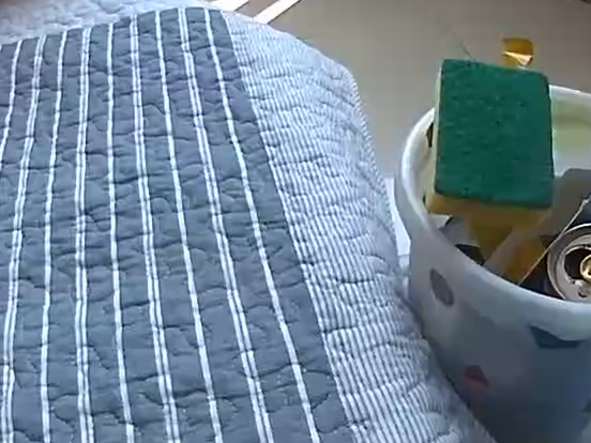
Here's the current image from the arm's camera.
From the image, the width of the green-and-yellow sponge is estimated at 6 centimetres.
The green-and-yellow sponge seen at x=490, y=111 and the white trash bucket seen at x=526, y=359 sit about 13 centimetres from each other.
